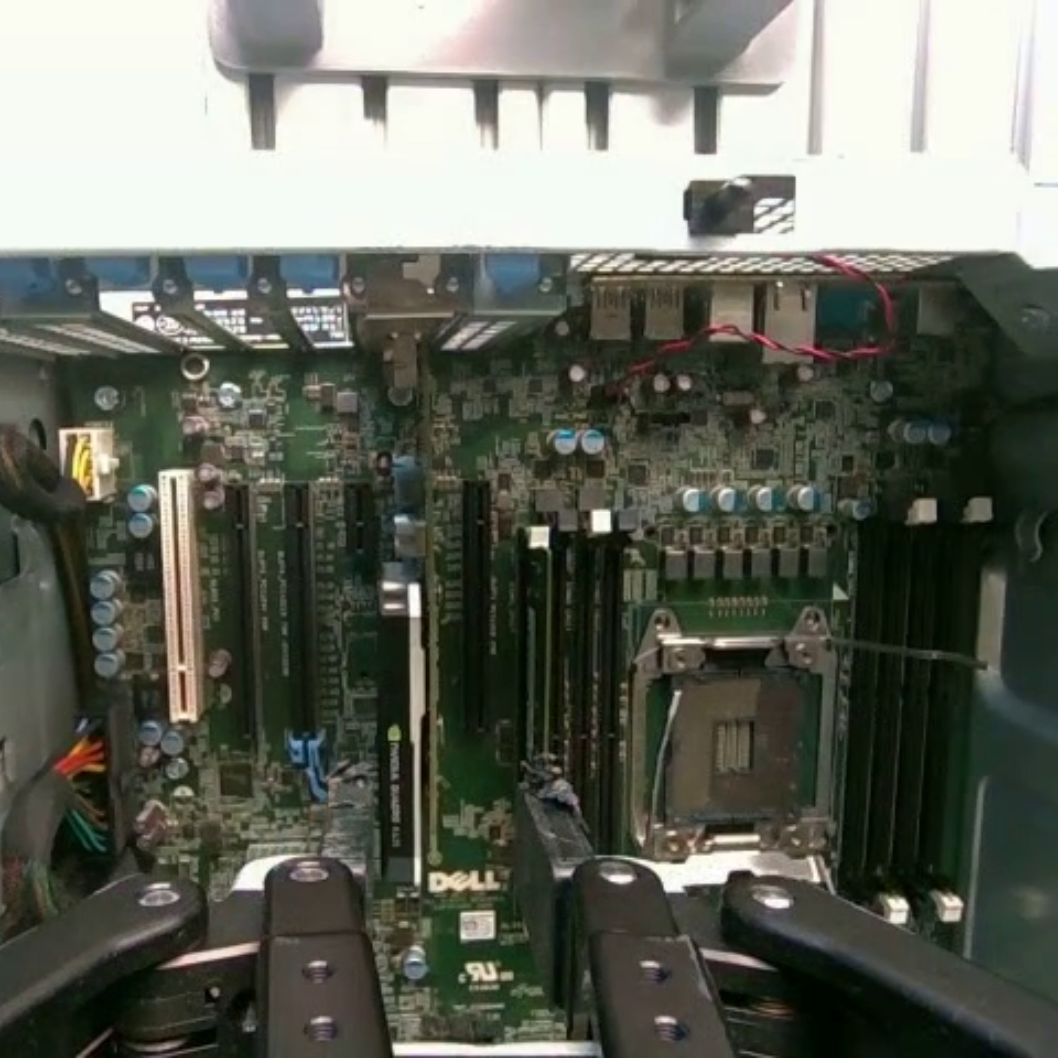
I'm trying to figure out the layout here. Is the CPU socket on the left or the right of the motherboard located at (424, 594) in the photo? Right.
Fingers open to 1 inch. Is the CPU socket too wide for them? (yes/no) Yes.
